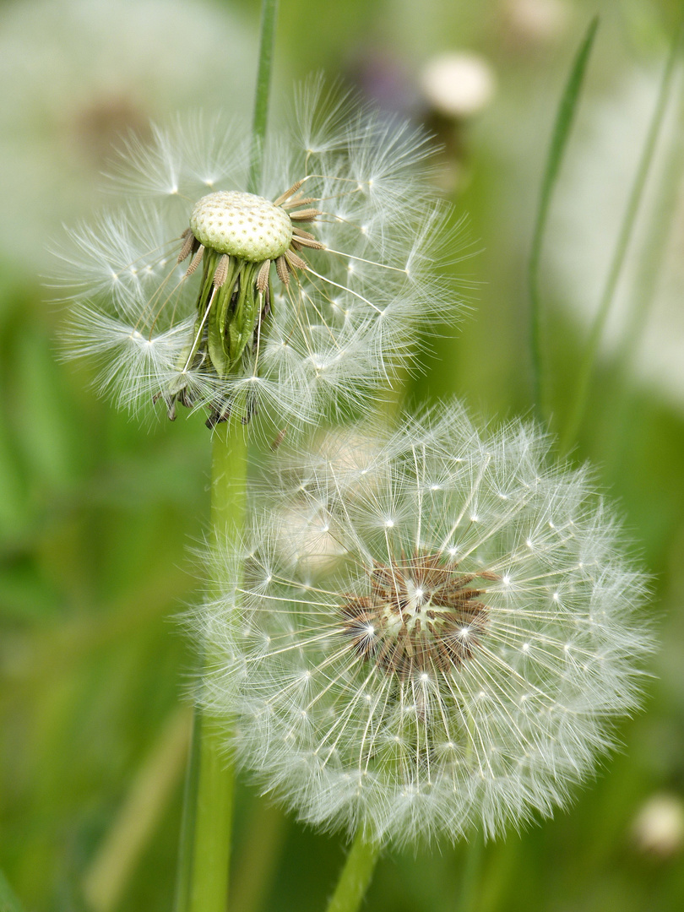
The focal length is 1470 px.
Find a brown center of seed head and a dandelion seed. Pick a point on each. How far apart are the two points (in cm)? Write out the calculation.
Brown center of seed head: pixel (417, 616), depth ~ 13.8 cm
Dandelion seed: pixel (430, 636), depth ~ 13.8 cm
Gap in the image plane ~ 0.2 cm
Depth gap = 13.8 - 13.8 = 0.0 cm
Total distance = sqrt(gap in the image plane**2 + depth gap**2) = sqrt(0.2**2 + 0.0**2) = 0.2 cm
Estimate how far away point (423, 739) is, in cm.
14.0
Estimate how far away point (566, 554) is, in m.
0.15
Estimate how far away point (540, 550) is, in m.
0.15
